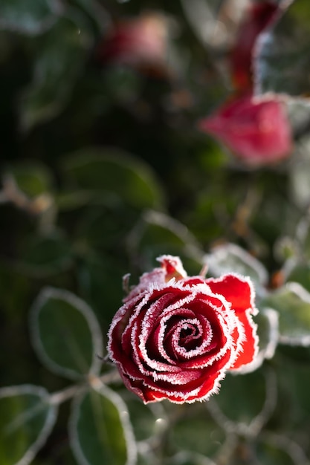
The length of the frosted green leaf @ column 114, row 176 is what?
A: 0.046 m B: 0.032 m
A: 0.046 m
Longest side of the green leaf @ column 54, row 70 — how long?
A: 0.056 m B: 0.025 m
A: 0.056 m
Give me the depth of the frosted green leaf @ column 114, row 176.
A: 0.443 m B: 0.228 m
A: 0.443 m
